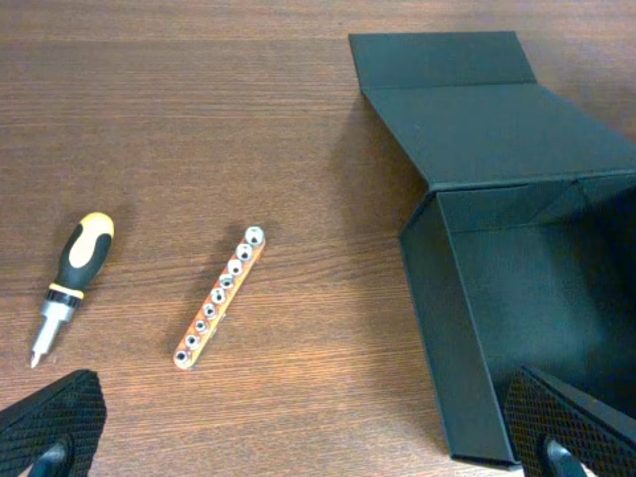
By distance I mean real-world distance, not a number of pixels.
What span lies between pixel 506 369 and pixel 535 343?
0.036m

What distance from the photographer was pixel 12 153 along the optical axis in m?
0.368

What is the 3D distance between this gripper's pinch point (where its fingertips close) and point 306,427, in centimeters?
23.8

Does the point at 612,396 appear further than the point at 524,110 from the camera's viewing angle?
No

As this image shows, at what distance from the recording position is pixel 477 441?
0.921 ft

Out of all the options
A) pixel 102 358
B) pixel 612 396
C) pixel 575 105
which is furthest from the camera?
pixel 575 105

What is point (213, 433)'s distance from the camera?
30.0 centimetres

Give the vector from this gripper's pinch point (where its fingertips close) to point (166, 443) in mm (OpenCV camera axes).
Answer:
(-102, 108, 199)

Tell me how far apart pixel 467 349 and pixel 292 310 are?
0.437 feet

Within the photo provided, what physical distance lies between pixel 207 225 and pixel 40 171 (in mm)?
154

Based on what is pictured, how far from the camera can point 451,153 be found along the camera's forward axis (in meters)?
0.346

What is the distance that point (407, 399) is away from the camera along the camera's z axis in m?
0.327

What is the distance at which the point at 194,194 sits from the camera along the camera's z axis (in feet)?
1.226

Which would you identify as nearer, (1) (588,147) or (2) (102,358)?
(2) (102,358)

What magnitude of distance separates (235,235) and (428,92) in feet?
0.828

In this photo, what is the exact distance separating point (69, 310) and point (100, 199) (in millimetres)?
102

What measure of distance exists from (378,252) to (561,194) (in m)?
0.154

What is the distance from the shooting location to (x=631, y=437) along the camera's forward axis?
63 mm

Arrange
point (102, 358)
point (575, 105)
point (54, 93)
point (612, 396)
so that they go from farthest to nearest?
point (575, 105), point (54, 93), point (612, 396), point (102, 358)

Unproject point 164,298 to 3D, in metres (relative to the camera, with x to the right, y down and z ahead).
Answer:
(-0.120, 0.047, 0.334)

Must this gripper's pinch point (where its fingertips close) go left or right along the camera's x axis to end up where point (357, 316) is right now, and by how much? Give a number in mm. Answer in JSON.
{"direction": "right", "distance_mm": 34}

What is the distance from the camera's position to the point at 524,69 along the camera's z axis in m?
0.485

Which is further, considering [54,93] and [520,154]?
[54,93]

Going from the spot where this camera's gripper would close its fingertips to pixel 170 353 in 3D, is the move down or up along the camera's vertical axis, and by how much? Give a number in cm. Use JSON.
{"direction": "down", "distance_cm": 5.2}

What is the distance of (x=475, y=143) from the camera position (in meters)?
0.360

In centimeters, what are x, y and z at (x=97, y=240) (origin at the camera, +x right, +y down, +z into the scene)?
(-16.4, 0.2, 31.6)

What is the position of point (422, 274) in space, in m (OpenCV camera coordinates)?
(0.082, 0.029, 0.342)
